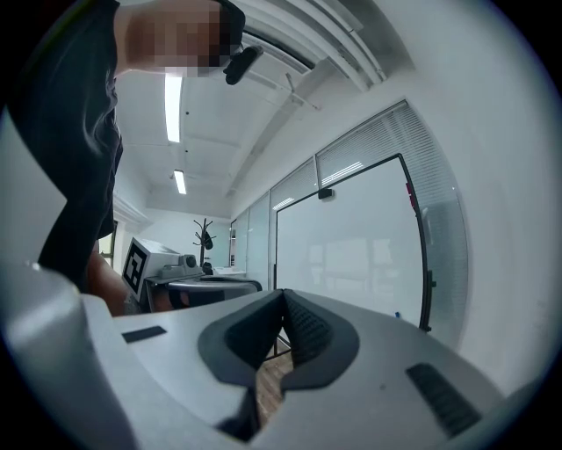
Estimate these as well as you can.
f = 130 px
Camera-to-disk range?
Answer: I can't find the disk in this picture.
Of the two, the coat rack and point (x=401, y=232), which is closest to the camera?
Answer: Point (x=401, y=232).
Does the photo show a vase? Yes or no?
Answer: No
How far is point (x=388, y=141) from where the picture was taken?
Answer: 0.81 m.
